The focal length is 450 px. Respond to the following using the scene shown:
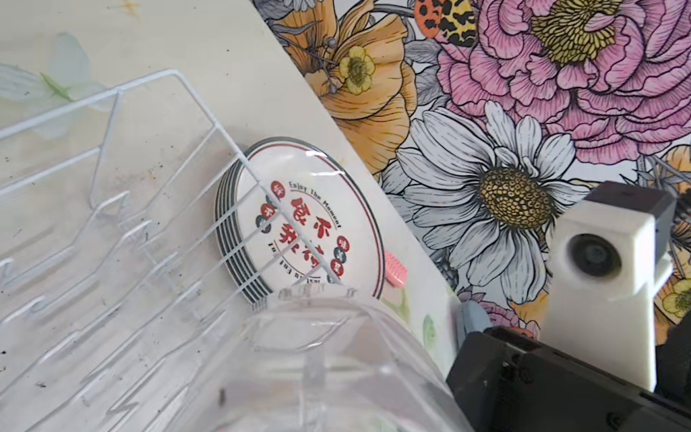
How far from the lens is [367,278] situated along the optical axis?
504 mm

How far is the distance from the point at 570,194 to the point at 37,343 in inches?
24.57

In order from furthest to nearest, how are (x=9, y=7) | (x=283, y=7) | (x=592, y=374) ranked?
(x=283, y=7) → (x=9, y=7) → (x=592, y=374)

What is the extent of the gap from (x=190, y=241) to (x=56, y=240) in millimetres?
110

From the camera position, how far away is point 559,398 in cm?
21.5

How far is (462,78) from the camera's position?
63.2 cm

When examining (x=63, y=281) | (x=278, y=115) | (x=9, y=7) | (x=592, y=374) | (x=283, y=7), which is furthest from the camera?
(x=283, y=7)

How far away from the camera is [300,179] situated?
50.7 cm

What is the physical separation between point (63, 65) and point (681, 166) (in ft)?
2.225

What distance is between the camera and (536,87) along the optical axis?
598mm

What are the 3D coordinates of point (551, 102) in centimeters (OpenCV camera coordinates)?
(25.8, -13.4, 59.8)

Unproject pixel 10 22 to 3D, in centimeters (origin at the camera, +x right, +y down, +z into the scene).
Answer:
(-29.0, -15.6, 38.1)

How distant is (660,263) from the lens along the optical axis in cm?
20.5

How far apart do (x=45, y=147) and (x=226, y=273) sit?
179mm

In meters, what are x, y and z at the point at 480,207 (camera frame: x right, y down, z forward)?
(0.199, -0.012, 0.696)

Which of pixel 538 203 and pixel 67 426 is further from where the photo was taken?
pixel 538 203

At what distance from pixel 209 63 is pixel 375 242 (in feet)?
0.905

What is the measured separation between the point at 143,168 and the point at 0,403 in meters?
0.209

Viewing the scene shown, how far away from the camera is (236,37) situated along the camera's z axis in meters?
0.589

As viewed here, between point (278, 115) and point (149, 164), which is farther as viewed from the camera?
point (278, 115)

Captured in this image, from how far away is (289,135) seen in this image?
57.9 centimetres

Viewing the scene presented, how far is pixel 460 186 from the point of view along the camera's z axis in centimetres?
69.7

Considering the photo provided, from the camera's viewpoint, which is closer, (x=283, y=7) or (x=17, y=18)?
(x=17, y=18)
